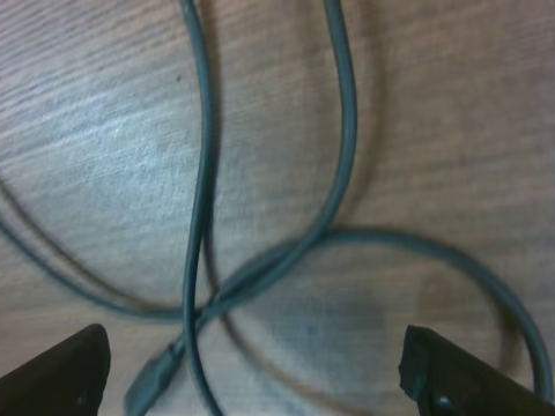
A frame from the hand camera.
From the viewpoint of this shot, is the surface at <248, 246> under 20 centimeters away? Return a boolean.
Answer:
true
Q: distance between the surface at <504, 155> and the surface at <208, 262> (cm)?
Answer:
9.3 centimeters
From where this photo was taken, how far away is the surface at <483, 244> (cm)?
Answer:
10.2 centimeters
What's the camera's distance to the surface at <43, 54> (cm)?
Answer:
13.5 centimeters
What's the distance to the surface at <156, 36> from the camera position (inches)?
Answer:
4.7 inches
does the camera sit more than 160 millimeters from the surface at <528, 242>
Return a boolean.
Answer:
false
